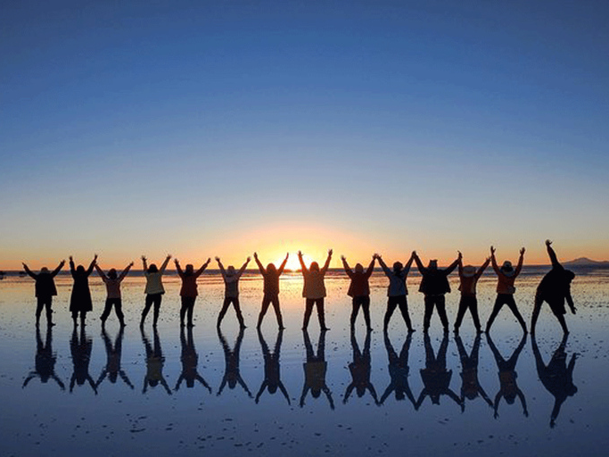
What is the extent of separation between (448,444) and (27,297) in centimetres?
3301

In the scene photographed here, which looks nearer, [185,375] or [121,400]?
[121,400]

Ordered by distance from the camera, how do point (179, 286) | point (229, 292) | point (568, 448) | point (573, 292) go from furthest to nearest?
point (179, 286) > point (573, 292) > point (229, 292) > point (568, 448)

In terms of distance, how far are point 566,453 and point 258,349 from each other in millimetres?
8892

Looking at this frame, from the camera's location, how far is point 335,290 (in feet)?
128

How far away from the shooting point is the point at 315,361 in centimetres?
1253

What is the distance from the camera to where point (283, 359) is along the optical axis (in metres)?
12.9

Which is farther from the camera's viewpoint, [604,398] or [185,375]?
[185,375]

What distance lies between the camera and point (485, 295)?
3091 cm

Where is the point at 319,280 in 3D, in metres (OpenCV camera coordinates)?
(0.50, 1.72, 17.89)

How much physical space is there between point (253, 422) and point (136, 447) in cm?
174

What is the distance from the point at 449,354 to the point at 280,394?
5316 millimetres

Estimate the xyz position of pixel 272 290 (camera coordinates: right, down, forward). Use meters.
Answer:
(-1.07, 2.08, 18.18)

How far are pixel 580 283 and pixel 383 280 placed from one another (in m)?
17.5

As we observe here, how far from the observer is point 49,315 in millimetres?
19160

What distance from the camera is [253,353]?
13.7m

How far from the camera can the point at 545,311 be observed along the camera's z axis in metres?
22.8

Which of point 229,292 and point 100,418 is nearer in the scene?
point 100,418

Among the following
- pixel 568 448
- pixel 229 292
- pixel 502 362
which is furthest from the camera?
pixel 229 292

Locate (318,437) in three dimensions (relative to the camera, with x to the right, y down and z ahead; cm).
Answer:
(19, 282, 731)

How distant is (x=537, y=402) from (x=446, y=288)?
27.2 feet

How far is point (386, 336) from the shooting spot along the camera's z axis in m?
16.4

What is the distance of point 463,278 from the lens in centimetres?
1710
